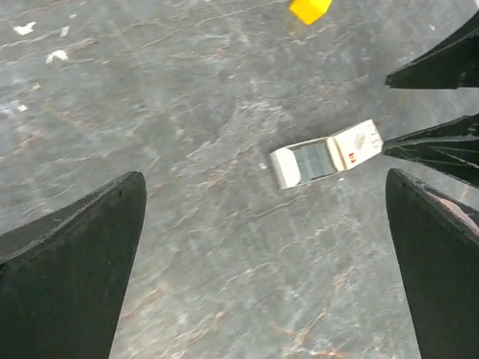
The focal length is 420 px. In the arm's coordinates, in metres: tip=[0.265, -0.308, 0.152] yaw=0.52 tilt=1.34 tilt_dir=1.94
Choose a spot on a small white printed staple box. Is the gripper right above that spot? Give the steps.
Small white printed staple box: pixel (315, 159)
Where the gripper would land: (145, 236)
Error right in the picture: about 0.123 m
Error up in the picture: about 0.069 m
Picture right, in the arm's axes = (cos(yaw), sin(yaw)) = (cos(0.52), sin(0.52)) = (0.868, 0.497)
Picture up, in the arm's axes = (-sin(yaw), cos(yaw)) = (-0.497, 0.868)
Move = error right * picture right + error up * picture up = 0.123 * (0.868, 0.497) + 0.069 * (-0.497, 0.868) = (0.072, 0.121) m
New position = tip + move = (0.265, -0.308) + (0.072, 0.121) = (0.337, -0.187) m
Length of the move = sqrt(0.072^2 + 0.121^2) = 0.141 m
Lined up (within 0.02 m)? 0.141 >= 0.02, so no
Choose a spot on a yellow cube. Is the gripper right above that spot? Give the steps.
Yellow cube: pixel (312, 2)
Where the gripper would land: (145, 236)
Error right in the picture: about 0.118 m
Error up in the picture: about 0.212 m
Picture right, in the arm's axes = (cos(yaw), sin(yaw)) = (cos(0.52), sin(0.52)) = (0.868, 0.497)
Picture up, in the arm's axes = (-sin(yaw), cos(yaw)) = (-0.497, 0.868)
Move = error right * picture right + error up * picture up = 0.118 * (0.868, 0.497) + 0.212 * (-0.497, 0.868) = (-0.003, 0.243) m
New position = tip + move = (0.265, -0.308) + (-0.003, 0.243) = (0.262, -0.065) m
Length of the move = sqrt((-0.003)^2 + 0.243^2) = 0.243 m
Lined up (within 0.02 m)? 0.243 >= 0.02, so no
